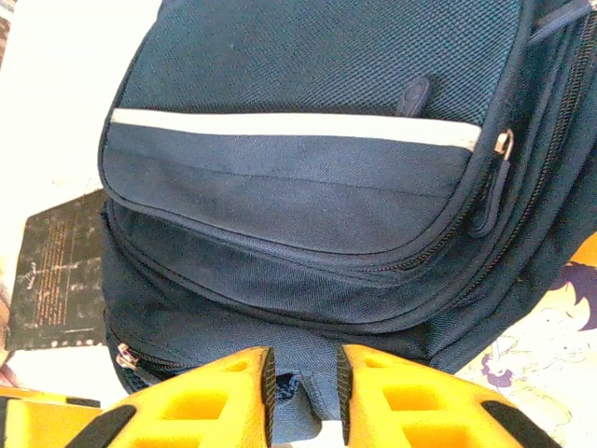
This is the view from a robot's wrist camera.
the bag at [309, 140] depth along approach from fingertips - 0.09 m
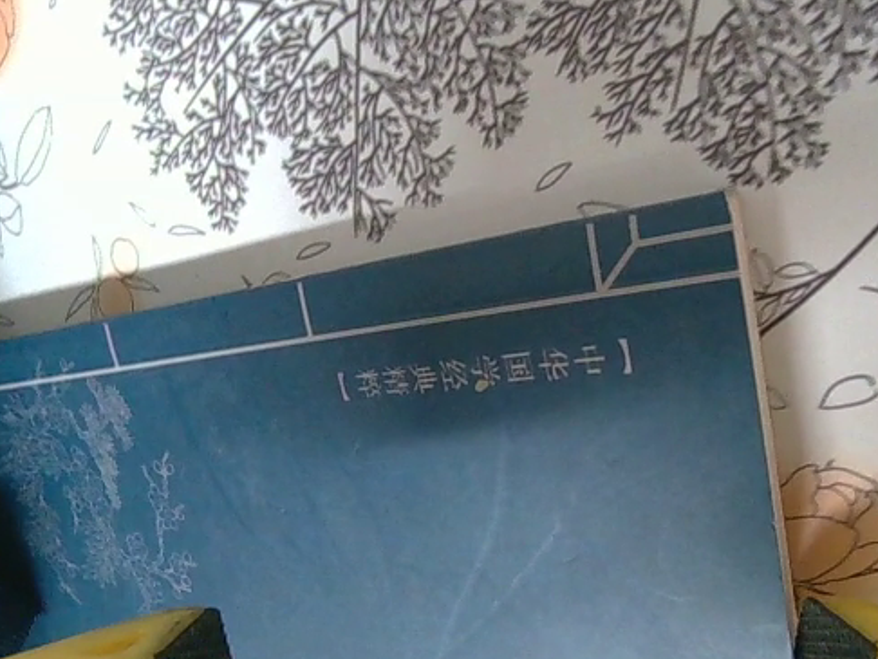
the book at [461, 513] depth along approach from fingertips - 0.02 m
